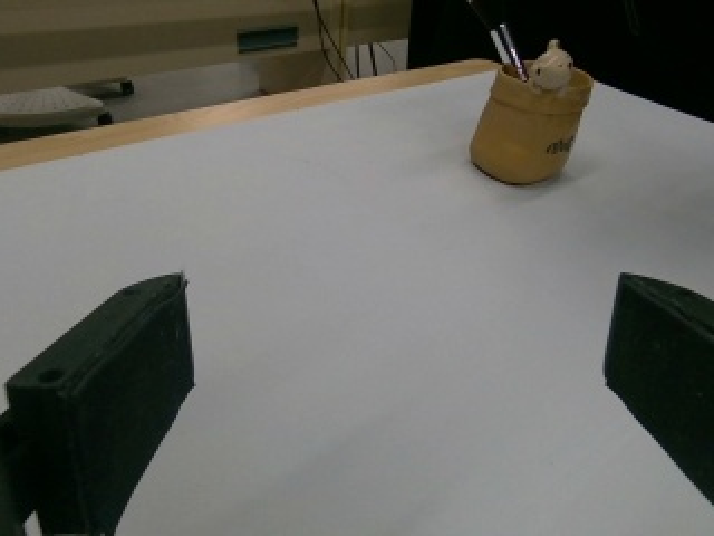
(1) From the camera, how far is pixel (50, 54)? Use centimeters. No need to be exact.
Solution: 121 cm
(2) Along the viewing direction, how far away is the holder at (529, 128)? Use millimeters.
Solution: 364 mm
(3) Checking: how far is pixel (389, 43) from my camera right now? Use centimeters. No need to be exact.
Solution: 185 cm
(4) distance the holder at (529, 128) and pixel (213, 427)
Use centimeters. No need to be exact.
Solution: 30 cm
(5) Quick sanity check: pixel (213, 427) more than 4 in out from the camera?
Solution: yep
